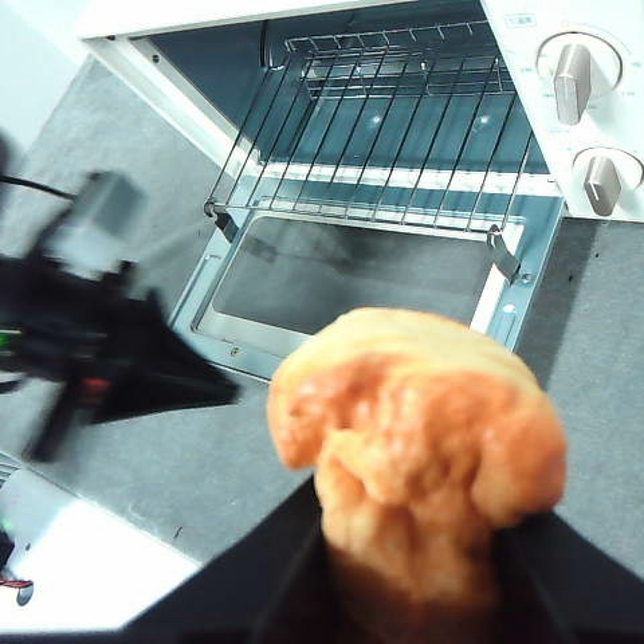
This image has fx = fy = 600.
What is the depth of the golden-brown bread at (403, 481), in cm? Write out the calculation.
Real size ≈ 3.6 cm
Endpoints: (322, 517), (556, 415)
Size in the image = √((556 - 322)² + (517 - 415)²) = 255 px
Distance = focal length · real size / size in the image = 600 · 3.6 / 255 = 8.5 cm
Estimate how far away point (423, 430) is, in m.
0.078
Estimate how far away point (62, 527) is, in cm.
50.3
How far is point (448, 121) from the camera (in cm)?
47.4
